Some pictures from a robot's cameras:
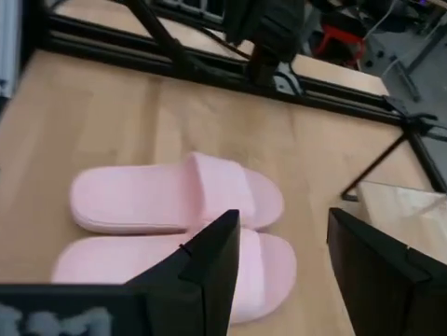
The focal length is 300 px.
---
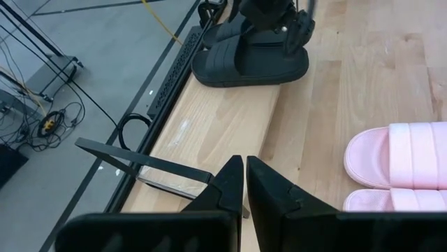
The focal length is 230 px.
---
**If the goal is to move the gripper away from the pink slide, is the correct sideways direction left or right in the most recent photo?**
left

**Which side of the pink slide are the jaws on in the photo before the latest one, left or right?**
right

